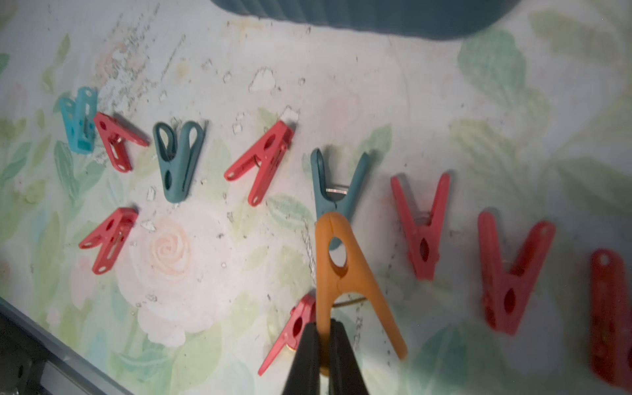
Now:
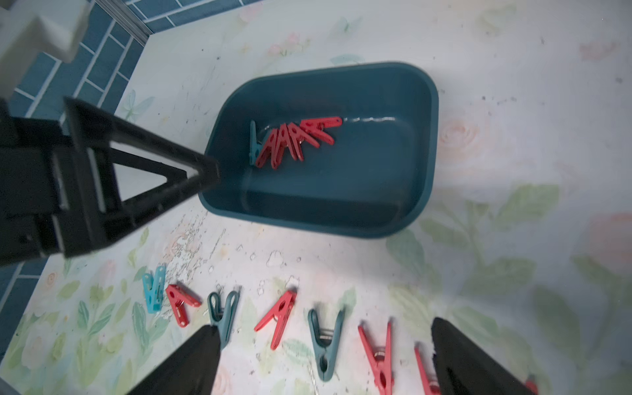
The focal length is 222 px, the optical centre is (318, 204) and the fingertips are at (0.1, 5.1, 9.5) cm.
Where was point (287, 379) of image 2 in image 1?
[270, 246]
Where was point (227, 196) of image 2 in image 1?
out of view
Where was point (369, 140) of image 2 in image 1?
out of view
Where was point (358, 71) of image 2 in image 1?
out of view
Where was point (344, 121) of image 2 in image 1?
out of view
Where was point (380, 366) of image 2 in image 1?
[423, 231]
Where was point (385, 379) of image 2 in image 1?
[429, 249]
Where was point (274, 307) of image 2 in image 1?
[256, 145]
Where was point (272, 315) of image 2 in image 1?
[253, 157]
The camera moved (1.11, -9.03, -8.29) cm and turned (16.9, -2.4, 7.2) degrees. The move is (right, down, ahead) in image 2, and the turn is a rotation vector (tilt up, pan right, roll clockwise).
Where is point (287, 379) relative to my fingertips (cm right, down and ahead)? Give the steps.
Match in image 1: (270, 246)
Lens distortion: small, but non-square pixels can throw off triangulation
Depth ≈ 22.4 cm
Right of the camera ≈ -3.2 cm
Down from the camera ≈ 16.5 cm
From the fingertips = (right, down, depth) - fingertips = (-3.2, 16.5, 22.4) - (0.1, 5.1, 9.5) = (-3.3, 11.4, 12.9) cm
Between the fingers? no
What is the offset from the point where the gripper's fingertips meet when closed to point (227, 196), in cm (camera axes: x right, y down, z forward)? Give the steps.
Match in image 1: out of view, so can't triangulate
Depth ≈ 27.6 cm
Right of the camera = (x - centre x) * depth / focal length = (227 - 318) * 27.6 / 222 = -11.3 cm
Down from the camera = (y - centre y) * depth / focal length = (196 - 204) * 27.6 / 222 = -1.0 cm
From the fingertips = (right, down, depth) - fingertips = (-11.3, -1.0, 27.6) - (0.1, 5.1, 9.5) = (-11.4, -6.1, 18.1) cm
Between the fingers? no
